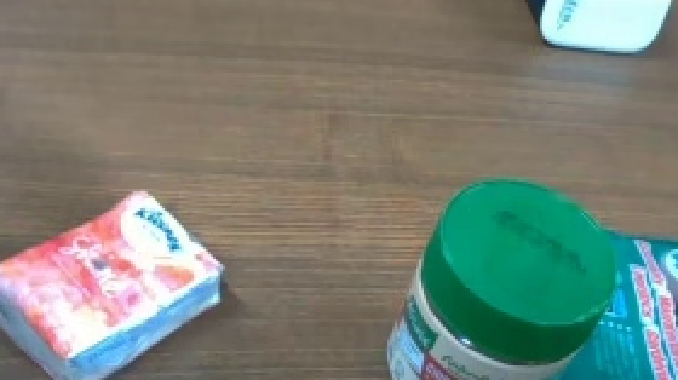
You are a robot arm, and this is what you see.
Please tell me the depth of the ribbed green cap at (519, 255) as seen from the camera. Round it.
Looks like 27 centimetres.
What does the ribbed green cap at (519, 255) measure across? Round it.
6 centimetres or so.
